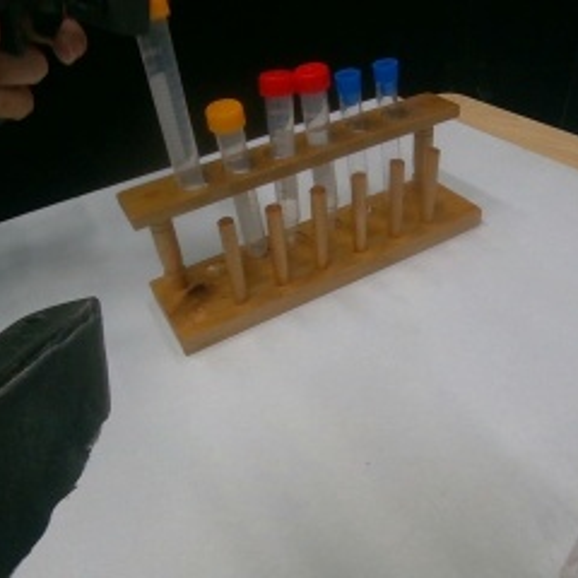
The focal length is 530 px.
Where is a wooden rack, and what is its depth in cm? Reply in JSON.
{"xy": [220, 295], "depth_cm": 34.3}
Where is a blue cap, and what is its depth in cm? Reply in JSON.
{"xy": [348, 75], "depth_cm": 33.3}
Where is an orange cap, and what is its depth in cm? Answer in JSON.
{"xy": [225, 111], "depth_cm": 29.1}
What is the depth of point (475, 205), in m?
0.39
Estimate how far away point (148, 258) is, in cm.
40.6
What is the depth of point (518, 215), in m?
0.41
